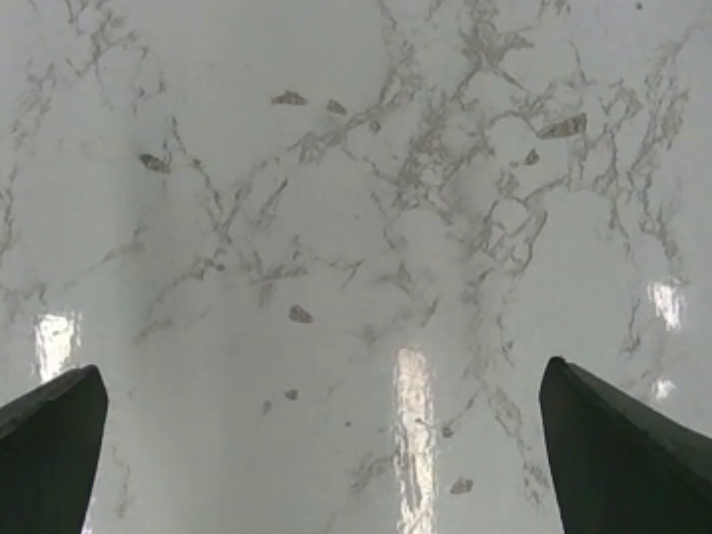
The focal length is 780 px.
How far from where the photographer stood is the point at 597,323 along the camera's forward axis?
361mm

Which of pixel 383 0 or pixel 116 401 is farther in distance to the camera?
pixel 383 0

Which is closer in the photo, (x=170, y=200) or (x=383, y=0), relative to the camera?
(x=170, y=200)

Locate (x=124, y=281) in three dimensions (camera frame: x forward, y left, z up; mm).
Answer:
(314, 94, -6)

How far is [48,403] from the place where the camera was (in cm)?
11.7

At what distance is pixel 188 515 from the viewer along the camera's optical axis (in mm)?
316

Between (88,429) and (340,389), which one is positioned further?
(340,389)

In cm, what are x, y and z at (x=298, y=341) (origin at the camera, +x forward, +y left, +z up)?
(32.9, 2.5, -3.2)

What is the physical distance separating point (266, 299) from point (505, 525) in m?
0.15

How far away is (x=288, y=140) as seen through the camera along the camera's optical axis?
33.2 centimetres

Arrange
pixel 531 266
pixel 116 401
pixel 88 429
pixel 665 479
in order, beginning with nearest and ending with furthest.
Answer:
pixel 665 479 < pixel 88 429 < pixel 116 401 < pixel 531 266

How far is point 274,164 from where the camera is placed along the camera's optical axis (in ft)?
1.08

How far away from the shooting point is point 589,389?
0.410 ft

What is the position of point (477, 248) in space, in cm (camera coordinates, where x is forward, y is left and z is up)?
(34.9, -5.4, 0.8)

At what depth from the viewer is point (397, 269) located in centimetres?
34.0

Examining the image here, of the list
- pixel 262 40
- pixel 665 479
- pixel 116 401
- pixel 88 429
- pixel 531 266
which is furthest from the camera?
pixel 531 266

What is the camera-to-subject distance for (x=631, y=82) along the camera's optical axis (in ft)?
1.22

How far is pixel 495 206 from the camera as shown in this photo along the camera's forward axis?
13.86 inches

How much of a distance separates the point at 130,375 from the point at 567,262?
19.8 cm

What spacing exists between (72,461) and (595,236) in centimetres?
28.6

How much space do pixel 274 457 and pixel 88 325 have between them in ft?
0.31

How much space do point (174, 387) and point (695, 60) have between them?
0.935ft

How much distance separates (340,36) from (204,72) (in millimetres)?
61
